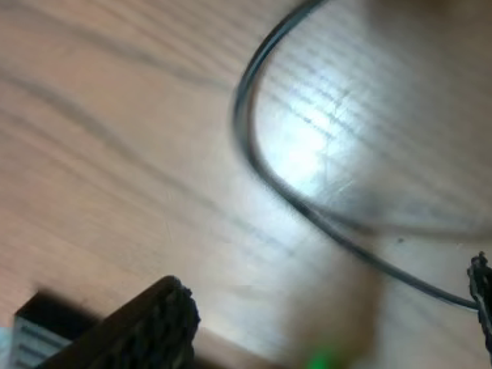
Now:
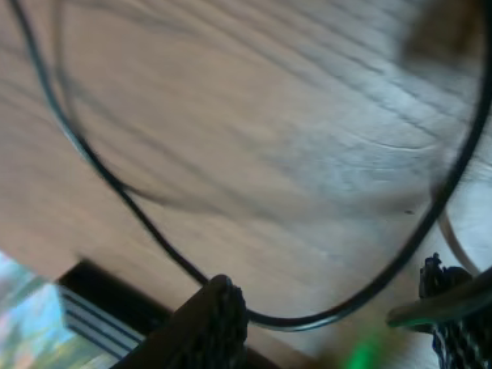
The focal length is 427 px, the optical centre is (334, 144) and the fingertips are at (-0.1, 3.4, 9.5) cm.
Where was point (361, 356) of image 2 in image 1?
[319, 365]
